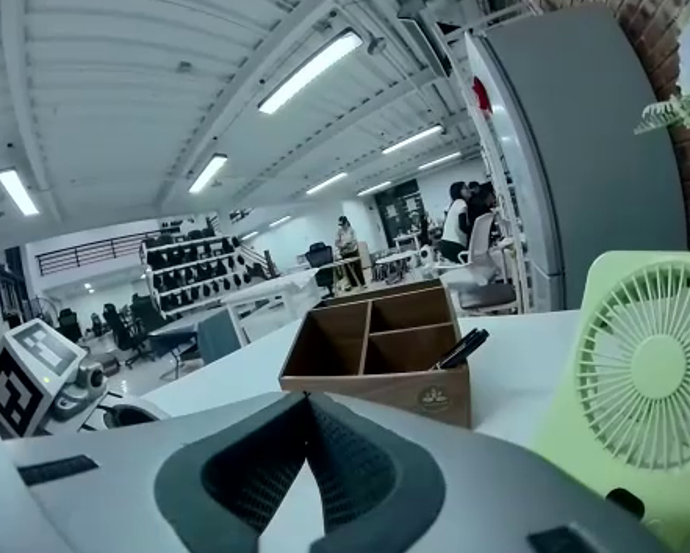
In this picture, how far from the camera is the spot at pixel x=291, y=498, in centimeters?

Roughly 16 cm.

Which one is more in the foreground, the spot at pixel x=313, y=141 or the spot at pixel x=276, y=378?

The spot at pixel x=276, y=378.

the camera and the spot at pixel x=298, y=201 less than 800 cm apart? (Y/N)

Y.

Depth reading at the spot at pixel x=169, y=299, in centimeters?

Roughly 368 cm.

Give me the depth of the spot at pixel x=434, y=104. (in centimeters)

Roughly 325 cm.

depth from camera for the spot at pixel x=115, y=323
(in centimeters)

Roughly 304 cm.

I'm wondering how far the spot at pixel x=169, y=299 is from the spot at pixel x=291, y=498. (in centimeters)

Roughly 475 cm.

